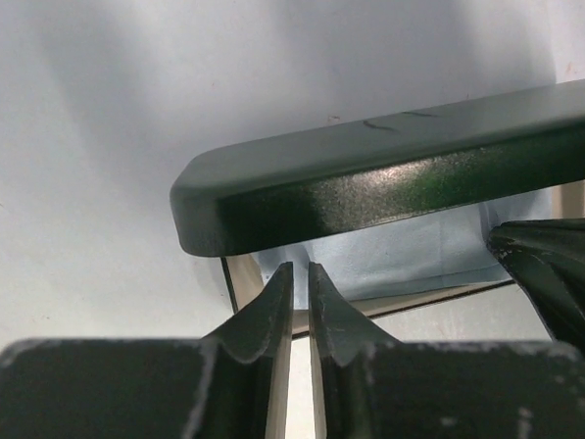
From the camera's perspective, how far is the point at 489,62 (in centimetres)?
15.8

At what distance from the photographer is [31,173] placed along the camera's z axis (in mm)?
145

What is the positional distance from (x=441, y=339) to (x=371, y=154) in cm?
13.9

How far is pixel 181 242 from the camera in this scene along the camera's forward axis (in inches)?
3.27

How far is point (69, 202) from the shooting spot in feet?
0.489

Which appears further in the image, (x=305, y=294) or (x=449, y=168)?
(x=305, y=294)

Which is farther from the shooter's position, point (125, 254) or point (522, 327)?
point (522, 327)

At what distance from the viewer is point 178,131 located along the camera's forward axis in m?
0.148

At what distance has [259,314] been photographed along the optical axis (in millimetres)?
93

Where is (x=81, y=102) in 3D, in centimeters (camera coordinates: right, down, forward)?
(-7.7, -4.3, 14.2)

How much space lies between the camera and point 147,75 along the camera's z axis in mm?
142

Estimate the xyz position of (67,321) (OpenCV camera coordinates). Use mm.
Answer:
(-93, 42, 160)

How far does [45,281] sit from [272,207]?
4.91 inches

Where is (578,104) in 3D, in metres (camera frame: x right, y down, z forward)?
(0.075, -0.030, 0.097)

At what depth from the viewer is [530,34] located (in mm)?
157

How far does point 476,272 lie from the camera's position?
17.9 centimetres

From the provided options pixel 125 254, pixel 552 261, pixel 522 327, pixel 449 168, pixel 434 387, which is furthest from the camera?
pixel 522 327

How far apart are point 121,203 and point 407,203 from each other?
0.378ft

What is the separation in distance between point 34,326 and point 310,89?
148 millimetres

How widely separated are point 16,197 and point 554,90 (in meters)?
0.206

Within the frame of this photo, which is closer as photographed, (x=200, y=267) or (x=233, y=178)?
(x=233, y=178)

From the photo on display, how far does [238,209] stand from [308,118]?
0.284 feet

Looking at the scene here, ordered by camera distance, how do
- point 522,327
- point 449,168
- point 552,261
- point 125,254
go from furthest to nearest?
1. point 522,327
2. point 125,254
3. point 552,261
4. point 449,168
